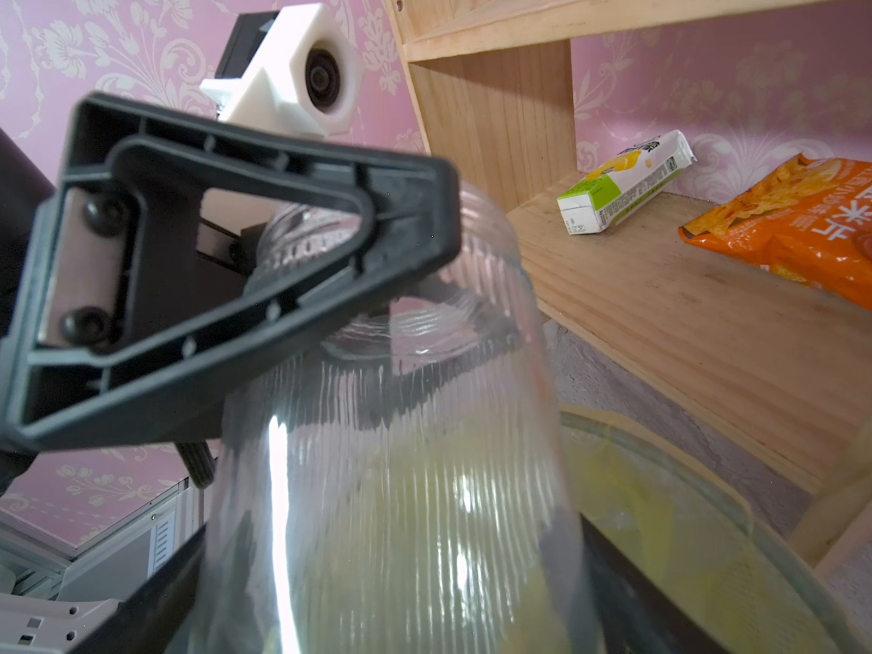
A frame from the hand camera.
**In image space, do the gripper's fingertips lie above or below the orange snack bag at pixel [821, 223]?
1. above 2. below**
2

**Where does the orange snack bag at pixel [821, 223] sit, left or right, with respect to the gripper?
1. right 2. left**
1

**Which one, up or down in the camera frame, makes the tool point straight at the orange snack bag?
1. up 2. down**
1

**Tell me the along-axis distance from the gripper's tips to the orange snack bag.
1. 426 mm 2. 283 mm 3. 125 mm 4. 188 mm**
4

